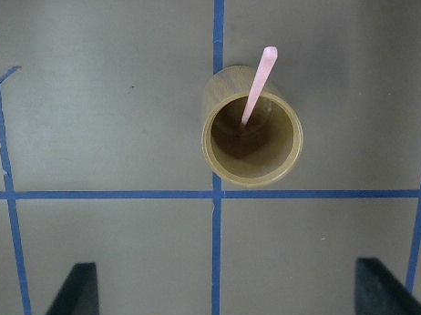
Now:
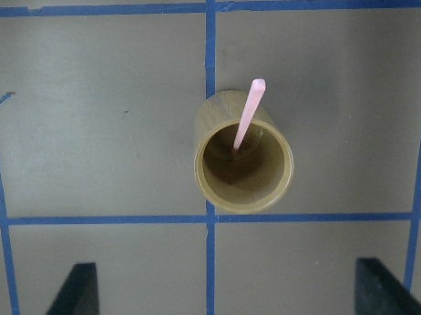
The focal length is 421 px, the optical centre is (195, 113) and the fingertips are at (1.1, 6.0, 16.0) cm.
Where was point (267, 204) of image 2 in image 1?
[275, 178]
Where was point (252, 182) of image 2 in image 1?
[260, 157]
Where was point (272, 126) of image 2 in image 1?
[281, 99]
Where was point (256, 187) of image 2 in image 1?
[264, 161]
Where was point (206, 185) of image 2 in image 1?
[214, 158]
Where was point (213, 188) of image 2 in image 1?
[221, 162]
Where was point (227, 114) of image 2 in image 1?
[235, 87]
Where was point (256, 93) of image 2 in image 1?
[268, 62]
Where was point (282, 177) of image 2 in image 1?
[291, 151]
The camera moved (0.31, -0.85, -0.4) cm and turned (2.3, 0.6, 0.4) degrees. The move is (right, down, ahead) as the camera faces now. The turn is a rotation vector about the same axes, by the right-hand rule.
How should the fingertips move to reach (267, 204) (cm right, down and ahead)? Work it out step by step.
Same point in image 1: (275, 178)
Lens distortion: small
With the camera's turn undone = (275, 178) rotated by (-2.3, -0.6, -0.4) degrees = (271, 195)
Disparity in y = 195 - 204 = -9 px, too small to triangulate
Depth by eye ≈ 35.5 cm
Right of the camera = (x - centre x) · depth / focal length = (267 - 195) · 35.5 / 421 = 6.1 cm
Down from the camera = (y - centre y) · depth / focal length = (204 - 113) · 35.5 / 421 = 7.7 cm
From the fingertips = (right, down, depth) - fingertips = (6.1, 7.7, 35.5) - (1.1, 6.0, 16.0) = (5.0, 1.7, 19.5) cm
If I closed now, would that point be between the fingertips? no
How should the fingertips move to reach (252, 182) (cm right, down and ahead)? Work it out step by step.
Same point in image 1: (260, 157)
Lens distortion: small
With the camera's turn undone = (260, 157) rotated by (-2.3, -0.6, -0.4) degrees = (256, 174)
Disparity in y = 174 - 182 = -8 px, too small to triangulate
Depth by eye ≈ 40.1 cm
Right of the camera = (x - centre x) · depth / focal length = (252 - 195) · 40.1 / 421 = 5.4 cm
Down from the camera = (y - centre y) · depth / focal length = (182 - 113) · 40.1 / 421 = 6.6 cm
From the fingertips = (right, down, depth) - fingertips = (5.4, 6.6, 40.1) - (1.1, 6.0, 16.0) = (4.3, 0.6, 24.1) cm
If I closed now, would that point be between the fingertips? no
